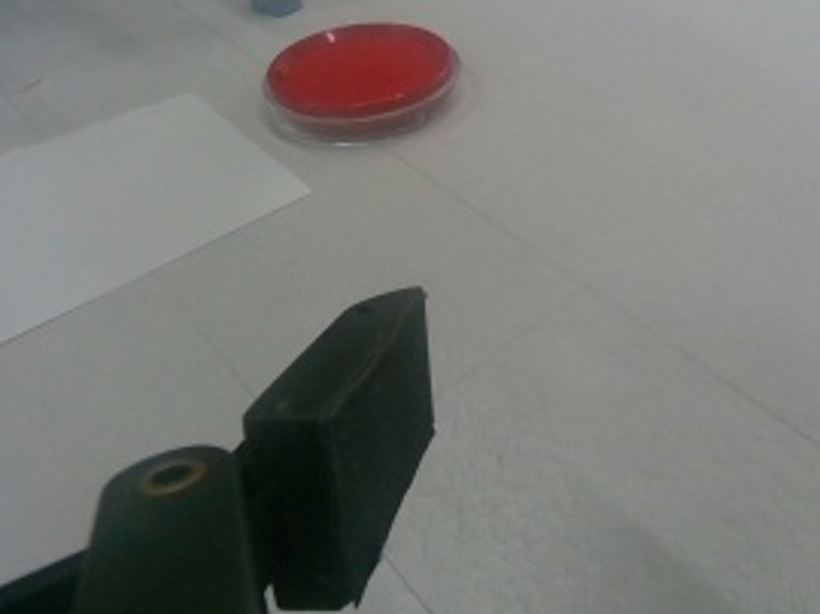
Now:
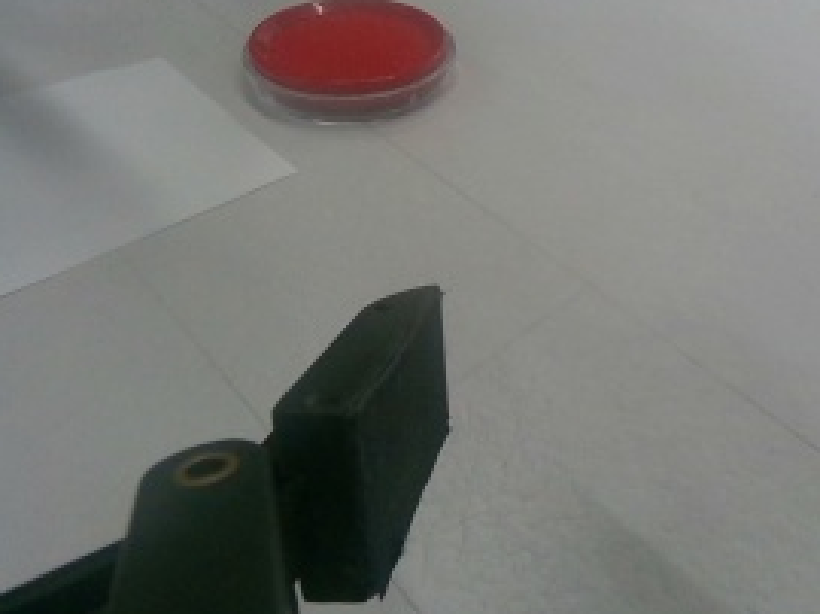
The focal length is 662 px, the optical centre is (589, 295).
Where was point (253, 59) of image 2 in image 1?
[271, 88]
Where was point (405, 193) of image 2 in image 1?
[412, 205]
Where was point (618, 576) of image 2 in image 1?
[604, 560]
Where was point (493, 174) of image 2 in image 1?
[496, 183]
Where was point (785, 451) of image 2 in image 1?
[773, 438]
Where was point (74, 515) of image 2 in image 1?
hidden
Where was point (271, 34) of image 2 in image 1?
[288, 64]
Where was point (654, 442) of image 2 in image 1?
[644, 433]
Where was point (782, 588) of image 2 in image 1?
[765, 570]
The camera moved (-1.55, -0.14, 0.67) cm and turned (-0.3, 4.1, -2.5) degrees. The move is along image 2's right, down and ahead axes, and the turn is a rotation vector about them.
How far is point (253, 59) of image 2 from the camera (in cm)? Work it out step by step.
Match in image 1: (271, 88)
Lens distortion: small
With the camera's turn undone = (271, 88) rotated by (0.3, -4.1, 2.5) degrees = (220, 61)
Parallax in x = 220 - 253 = -33 px
Pixels from centre = 220 - 589 = -369 px
Depth = (focal length * move right - pixels from centre * move ahead) / parallax = (662 * (-1.55) - (-369) * 0.67) / (-33) = (-1026.1 - (-247.23)) / (-33) = -778.87 / (-33) = 23.6 cm
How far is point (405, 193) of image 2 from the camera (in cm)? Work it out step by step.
Match in image 1: (412, 205)
Lens distortion: small
With the camera's turn undone = (412, 205) rotated by (0.3, -4.1, 2.5) degrees = (364, 191)
Parallax in x = 364 - 405 = -41 px
Pixels from centre = 364 - 589 = -225 px
Depth = (focal length * move right - pixels from centre * move ahead) / parallax = (662 * (-1.55) - (-225) * 0.67) / (-41) = (-1026.1 - (-150.75)) / (-41) = -875.35 / (-41) = 21.4 cm
